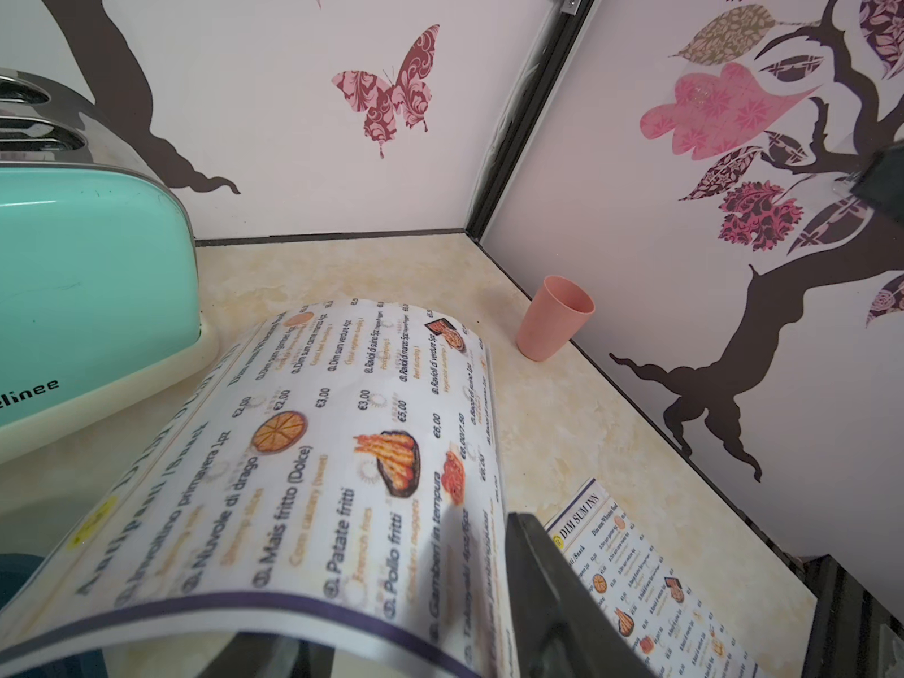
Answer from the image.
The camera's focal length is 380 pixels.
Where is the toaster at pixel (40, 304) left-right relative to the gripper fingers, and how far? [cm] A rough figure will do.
left 23 cm
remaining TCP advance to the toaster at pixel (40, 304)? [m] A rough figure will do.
0.15 m
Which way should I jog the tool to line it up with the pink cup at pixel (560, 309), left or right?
right
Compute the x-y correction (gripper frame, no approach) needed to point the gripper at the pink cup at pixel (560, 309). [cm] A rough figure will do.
right 18 cm, down 12 cm
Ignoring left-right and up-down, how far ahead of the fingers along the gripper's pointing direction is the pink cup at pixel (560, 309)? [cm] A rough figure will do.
39 cm
